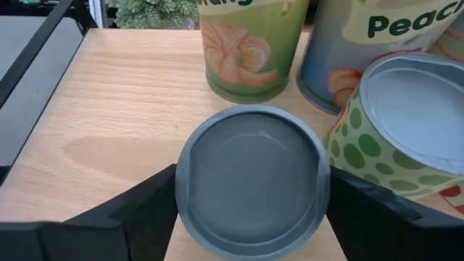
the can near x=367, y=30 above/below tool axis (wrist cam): up: 2.5 inches
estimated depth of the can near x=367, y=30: 4.5 inches
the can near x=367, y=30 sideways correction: right: 2.3 inches
